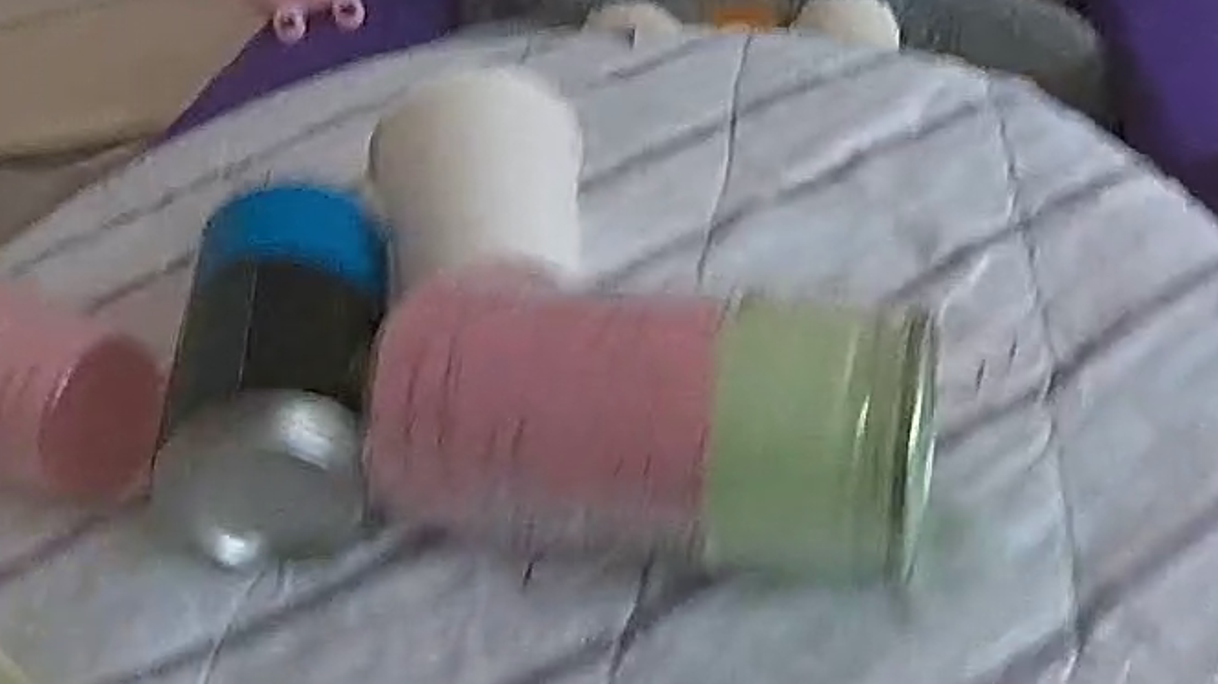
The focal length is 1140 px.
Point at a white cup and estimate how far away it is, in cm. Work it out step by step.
Location: (470, 165)
Edges: (372, 187), (578, 170)
Apparent size = sqrt((578 - 372)^2 + (187 - 170)^2) = 207 px
Real size: about 6.5 cm
Depth = focal length * real size / apparent size = 1140 * 6.5 / 207 = 35.8 cm
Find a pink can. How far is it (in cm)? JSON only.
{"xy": [43, 398], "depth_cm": 31.3}
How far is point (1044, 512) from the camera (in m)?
0.267
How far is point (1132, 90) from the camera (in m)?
0.697
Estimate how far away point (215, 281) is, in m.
0.317
